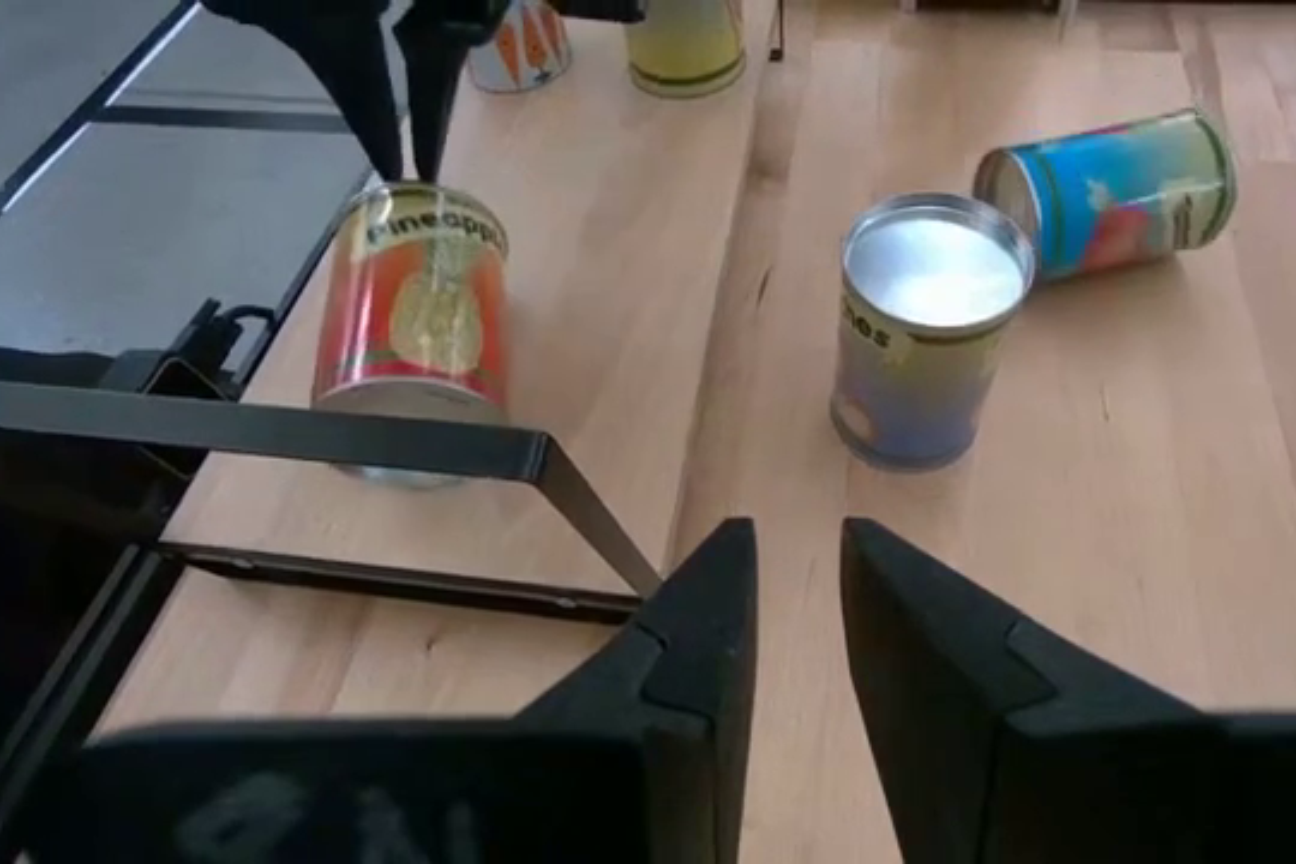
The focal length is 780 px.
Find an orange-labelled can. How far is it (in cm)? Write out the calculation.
Location: (411, 337)
Edge pixels: (331, 293), (505, 308)
Span in the image = √((505 − 331)² + (308 − 293)²) = 175 px
Actual span ≈ 6.1 cm
Depth = focal length × actual span ÷ span in the image = 780 × 6.1 ÷ 175 = 27.2 cm
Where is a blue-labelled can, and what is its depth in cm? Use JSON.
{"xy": [934, 250], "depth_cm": 28.3}
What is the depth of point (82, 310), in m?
1.534
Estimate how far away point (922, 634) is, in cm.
7.6
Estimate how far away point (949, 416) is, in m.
0.311
